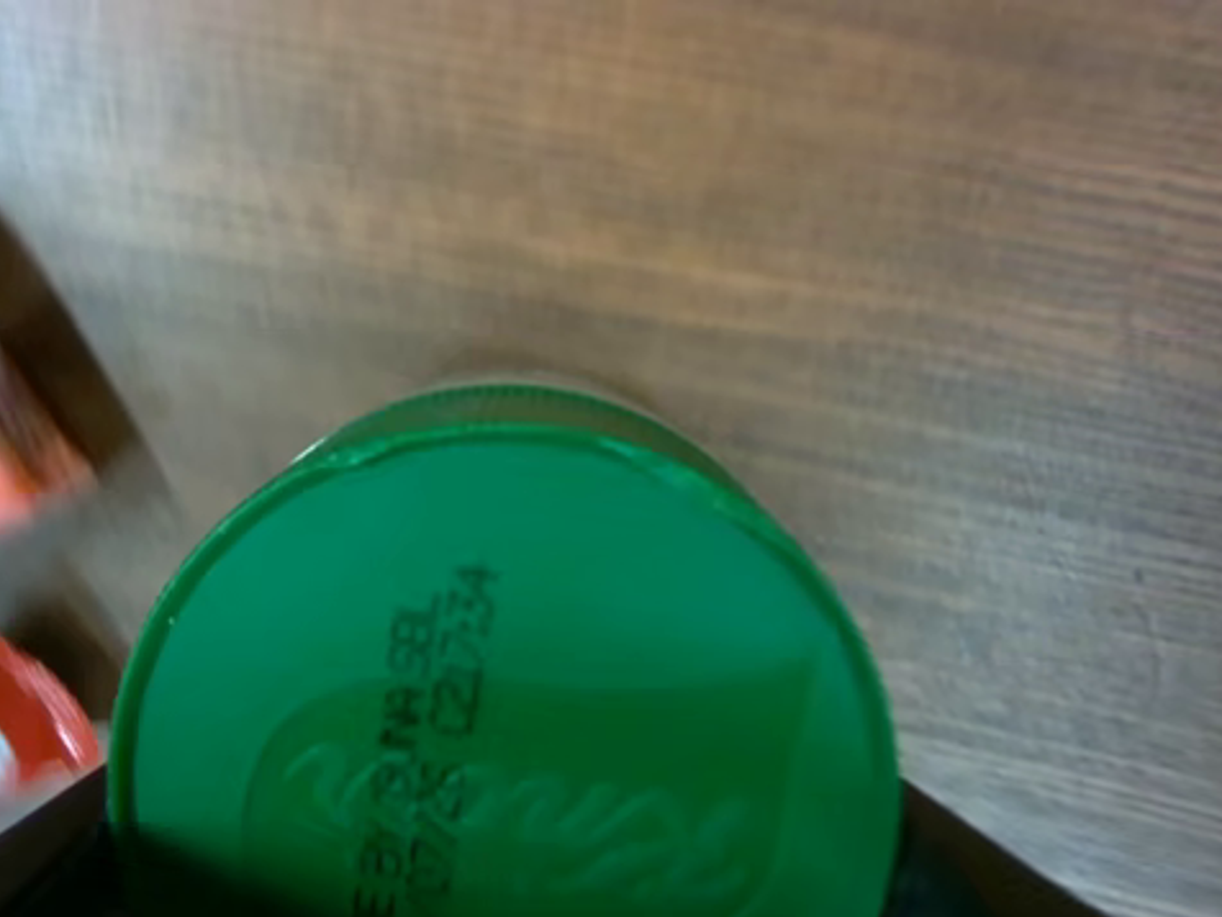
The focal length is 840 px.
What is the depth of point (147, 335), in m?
0.15
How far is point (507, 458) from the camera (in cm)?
6.2
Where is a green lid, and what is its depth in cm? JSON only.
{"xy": [507, 694], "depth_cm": 6.5}
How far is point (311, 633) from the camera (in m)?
0.07
